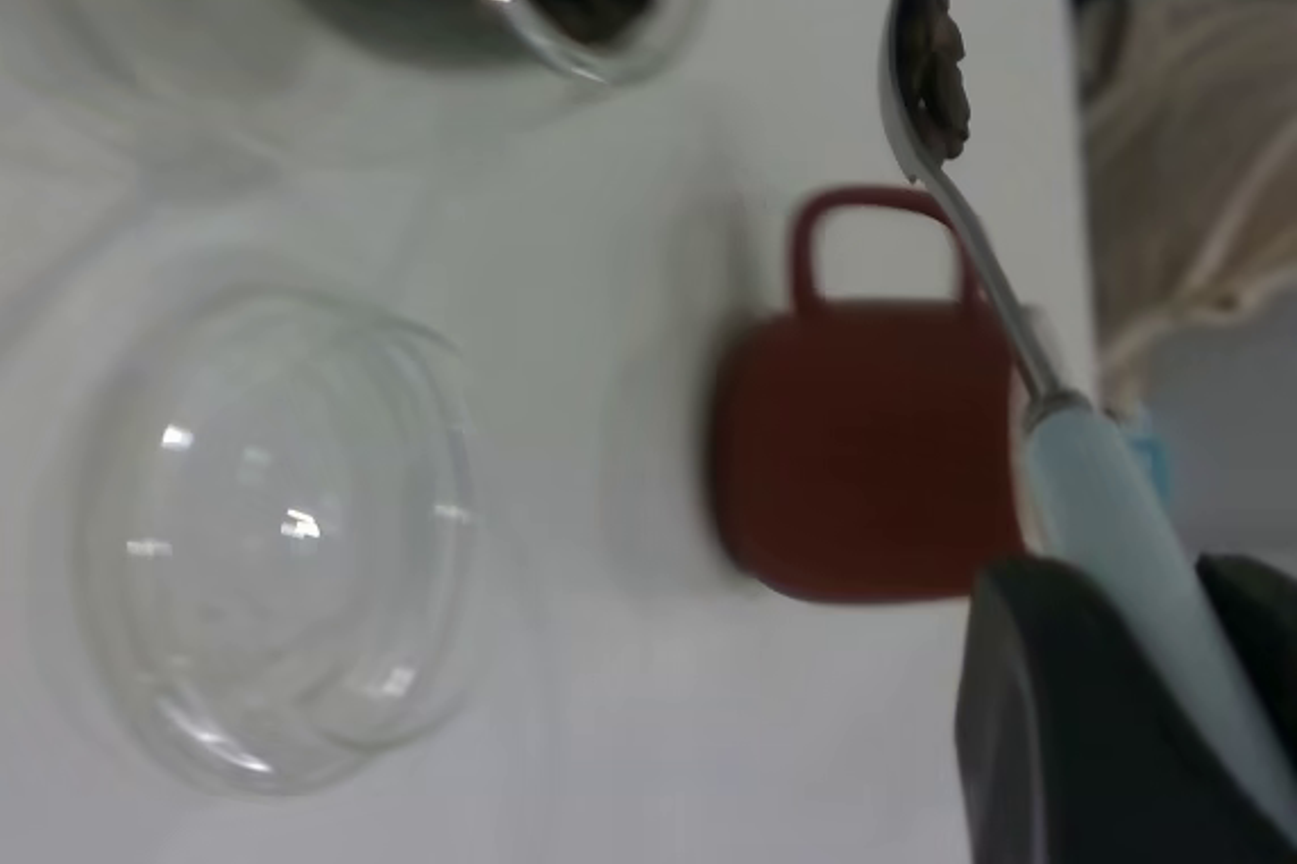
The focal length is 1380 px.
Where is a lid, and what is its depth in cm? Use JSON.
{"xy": [282, 522], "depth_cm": 25.2}
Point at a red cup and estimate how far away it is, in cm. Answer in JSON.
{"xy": [860, 413], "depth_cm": 36.7}
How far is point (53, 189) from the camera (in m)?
0.214
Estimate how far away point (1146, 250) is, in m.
1.060
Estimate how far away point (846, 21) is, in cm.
51.3
